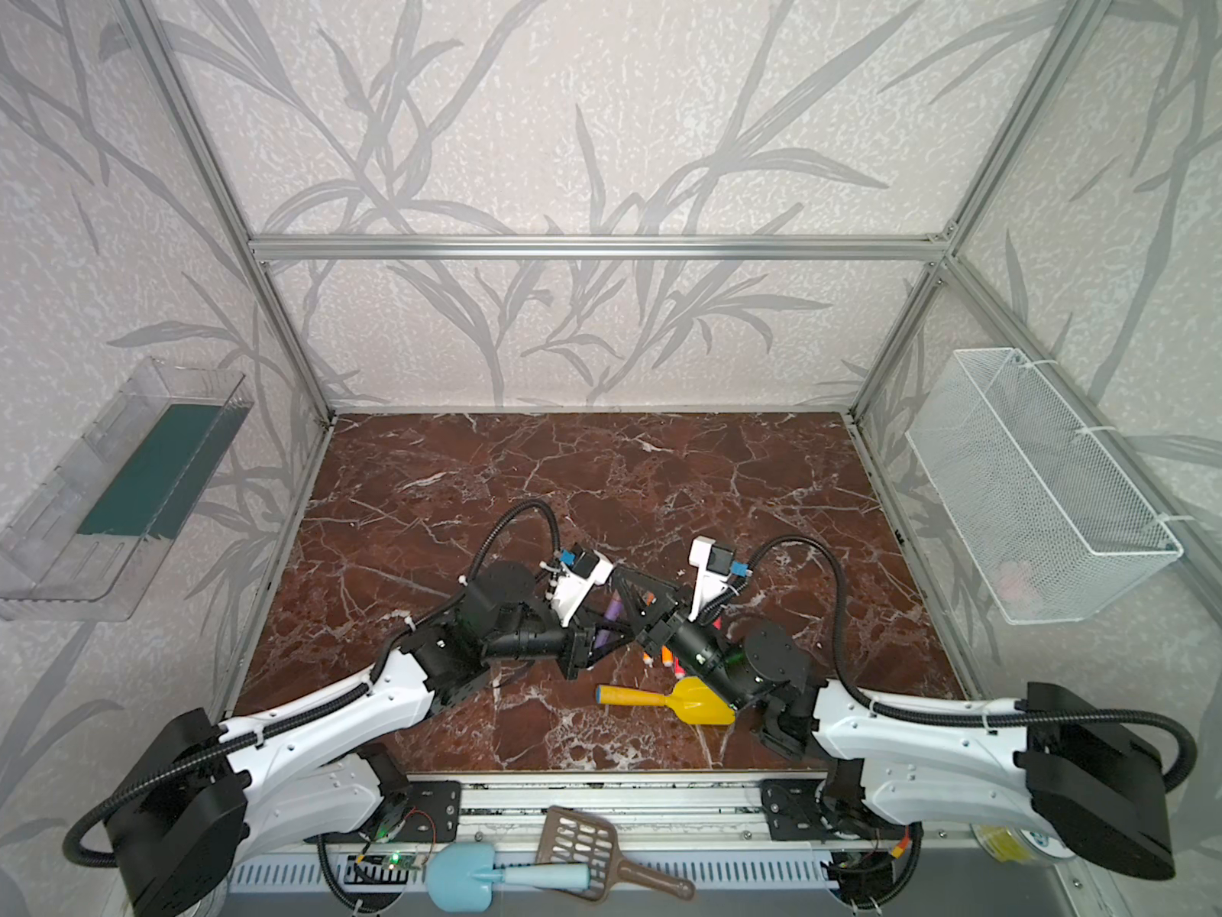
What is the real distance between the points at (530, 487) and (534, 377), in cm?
25.7
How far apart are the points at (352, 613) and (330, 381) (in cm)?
52.8
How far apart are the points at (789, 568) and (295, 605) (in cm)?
85.4
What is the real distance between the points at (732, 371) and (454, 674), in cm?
89.7
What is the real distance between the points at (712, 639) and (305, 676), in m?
0.636
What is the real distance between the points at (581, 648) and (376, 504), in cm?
60.3
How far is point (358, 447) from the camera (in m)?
1.178
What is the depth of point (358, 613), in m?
0.942
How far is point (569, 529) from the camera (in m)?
1.046
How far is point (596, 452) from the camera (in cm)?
117.0
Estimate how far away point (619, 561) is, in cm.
100.3
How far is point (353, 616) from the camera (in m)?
0.939
